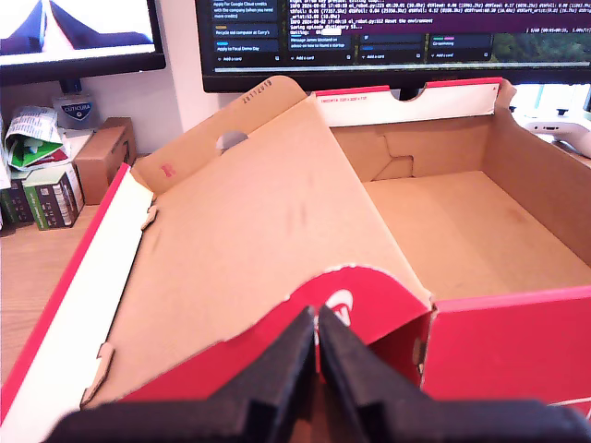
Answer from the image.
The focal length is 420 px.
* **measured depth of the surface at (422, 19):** 46 cm
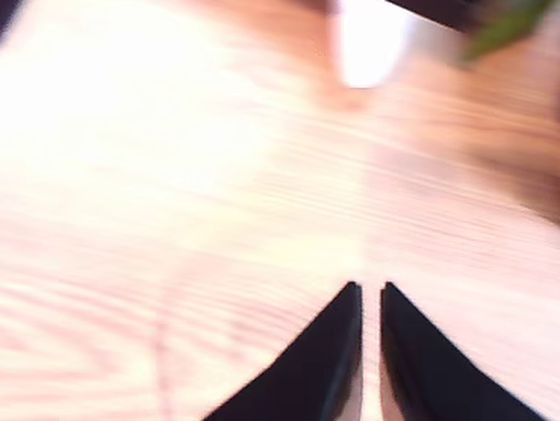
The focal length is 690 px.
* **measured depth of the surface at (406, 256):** 34 cm
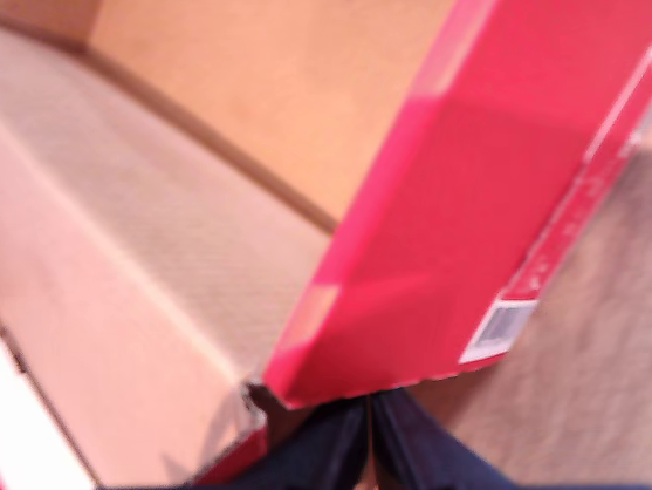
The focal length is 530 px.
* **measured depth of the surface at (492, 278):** 11 cm
